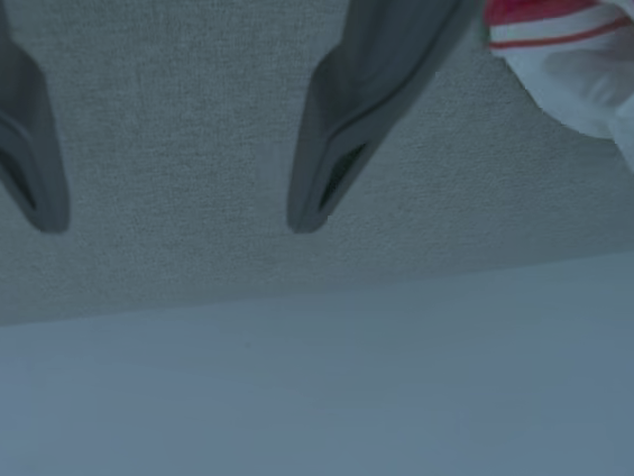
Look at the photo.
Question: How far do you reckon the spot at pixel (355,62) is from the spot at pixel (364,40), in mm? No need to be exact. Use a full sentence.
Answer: The distance separating the spot at pixel (355,62) and the spot at pixel (364,40) is roughly 4 mm.

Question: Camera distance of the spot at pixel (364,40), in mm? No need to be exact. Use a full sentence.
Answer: The distance between the camera and the spot at pixel (364,40) comes out to 76 mm.

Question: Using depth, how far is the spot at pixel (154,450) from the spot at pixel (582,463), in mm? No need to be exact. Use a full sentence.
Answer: Taking depth into account, the spot at pixel (154,450) and the spot at pixel (582,463) are 429 mm apart.

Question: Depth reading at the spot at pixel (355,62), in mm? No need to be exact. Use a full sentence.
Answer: Relative to the camera, the spot at pixel (355,62) sits at a depth of 79 mm.

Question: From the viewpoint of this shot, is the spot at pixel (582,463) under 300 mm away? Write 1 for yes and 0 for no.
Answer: 0

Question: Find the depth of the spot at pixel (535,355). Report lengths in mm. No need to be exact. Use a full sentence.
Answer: The photo places the spot at pixel (535,355) at a depth of 665 mm.

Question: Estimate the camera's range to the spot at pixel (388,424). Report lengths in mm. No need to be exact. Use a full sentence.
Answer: The spot at pixel (388,424) lies at roughly 587 mm from the camera.

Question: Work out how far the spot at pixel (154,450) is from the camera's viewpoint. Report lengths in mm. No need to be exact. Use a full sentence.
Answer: Looking through the camera, the spot at pixel (154,450) is about 520 mm away.

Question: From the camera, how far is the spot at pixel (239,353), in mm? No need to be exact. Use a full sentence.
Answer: The distance from the camera to the spot at pixel (239,353) is 593 mm.

